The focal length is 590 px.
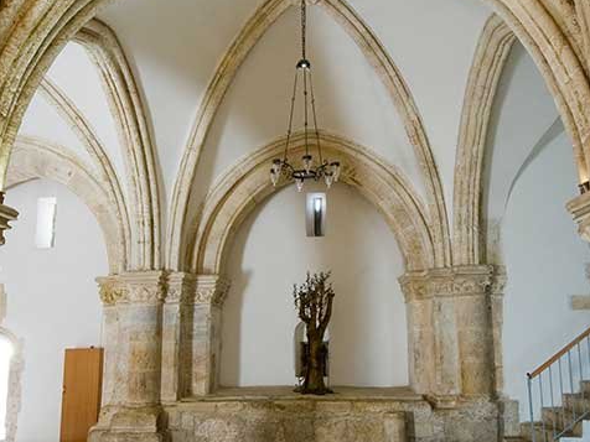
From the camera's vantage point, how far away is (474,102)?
7601 mm

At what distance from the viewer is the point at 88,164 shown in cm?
904

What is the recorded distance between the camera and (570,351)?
856 centimetres

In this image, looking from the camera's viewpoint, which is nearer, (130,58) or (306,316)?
(130,58)

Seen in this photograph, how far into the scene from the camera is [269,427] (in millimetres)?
7824

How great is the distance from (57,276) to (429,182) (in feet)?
20.6

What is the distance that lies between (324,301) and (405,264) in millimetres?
1382

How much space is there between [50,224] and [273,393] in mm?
4570

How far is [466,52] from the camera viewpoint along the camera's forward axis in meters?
7.25

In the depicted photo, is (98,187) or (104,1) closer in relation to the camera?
(104,1)

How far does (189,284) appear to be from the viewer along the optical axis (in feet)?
28.6

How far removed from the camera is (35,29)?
4.42 meters

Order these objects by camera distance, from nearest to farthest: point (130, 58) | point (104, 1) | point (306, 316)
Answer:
point (104, 1)
point (130, 58)
point (306, 316)

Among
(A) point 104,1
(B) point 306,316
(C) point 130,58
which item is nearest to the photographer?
(A) point 104,1

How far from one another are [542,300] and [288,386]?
4.14 m

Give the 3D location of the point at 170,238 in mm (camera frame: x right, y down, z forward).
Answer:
(-1771, 248, 8343)

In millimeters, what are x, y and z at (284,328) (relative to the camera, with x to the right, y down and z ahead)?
(-173, 1800, 9755)

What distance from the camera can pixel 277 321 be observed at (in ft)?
32.1

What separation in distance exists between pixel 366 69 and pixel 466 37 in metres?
1.40

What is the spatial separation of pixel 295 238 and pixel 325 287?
3.37 feet

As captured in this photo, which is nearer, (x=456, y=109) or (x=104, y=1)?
(x=104, y=1)

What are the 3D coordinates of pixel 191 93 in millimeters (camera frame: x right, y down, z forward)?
(-1378, -1701, 7830)

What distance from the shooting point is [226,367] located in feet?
31.4
